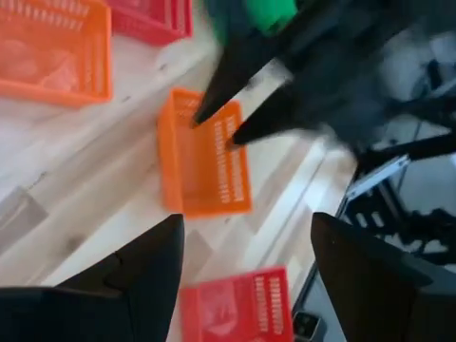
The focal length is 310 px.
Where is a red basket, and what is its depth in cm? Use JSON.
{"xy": [234, 308], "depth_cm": 43.4}
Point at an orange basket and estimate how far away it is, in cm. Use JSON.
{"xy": [23, 48], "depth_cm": 31.8}
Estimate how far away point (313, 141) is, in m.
0.644
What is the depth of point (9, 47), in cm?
31.0
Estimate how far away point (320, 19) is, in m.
0.195
